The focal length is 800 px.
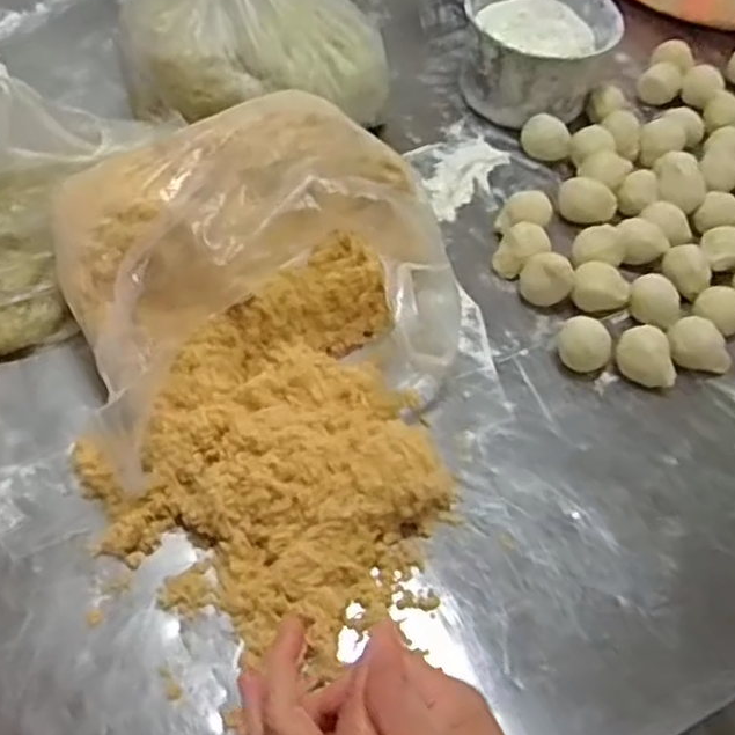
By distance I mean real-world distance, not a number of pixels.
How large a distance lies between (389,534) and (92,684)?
21.1 centimetres

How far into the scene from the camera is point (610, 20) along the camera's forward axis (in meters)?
0.804

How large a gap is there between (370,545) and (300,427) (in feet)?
0.301

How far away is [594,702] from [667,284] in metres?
0.341

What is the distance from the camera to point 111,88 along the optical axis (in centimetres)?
82.7

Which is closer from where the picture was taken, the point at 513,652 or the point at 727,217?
the point at 513,652

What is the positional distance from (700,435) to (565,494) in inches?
4.87

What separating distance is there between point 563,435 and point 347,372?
0.564ft

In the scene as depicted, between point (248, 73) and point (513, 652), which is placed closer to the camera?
point (513, 652)

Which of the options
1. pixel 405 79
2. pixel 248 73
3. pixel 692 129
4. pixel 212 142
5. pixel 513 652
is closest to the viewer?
pixel 513 652

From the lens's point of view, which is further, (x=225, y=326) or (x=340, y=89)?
(x=340, y=89)

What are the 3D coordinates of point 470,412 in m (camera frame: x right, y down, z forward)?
(0.080, 0.036, 0.621)

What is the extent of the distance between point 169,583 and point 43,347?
0.760ft

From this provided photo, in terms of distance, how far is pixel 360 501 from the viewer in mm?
513

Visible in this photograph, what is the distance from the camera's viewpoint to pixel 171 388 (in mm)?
547

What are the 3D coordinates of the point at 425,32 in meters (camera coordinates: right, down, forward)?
(0.065, -0.379, 0.917)

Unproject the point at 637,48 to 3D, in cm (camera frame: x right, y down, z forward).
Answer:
(30.5, -36.1, 91.9)

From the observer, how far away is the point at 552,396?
0.630m

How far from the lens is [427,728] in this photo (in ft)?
1.125

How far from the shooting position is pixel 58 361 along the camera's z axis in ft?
2.059

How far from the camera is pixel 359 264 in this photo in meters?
0.627

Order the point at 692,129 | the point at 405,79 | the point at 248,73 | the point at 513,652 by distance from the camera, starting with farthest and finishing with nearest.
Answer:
the point at 405,79, the point at 692,129, the point at 248,73, the point at 513,652

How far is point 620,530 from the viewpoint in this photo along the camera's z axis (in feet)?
1.840
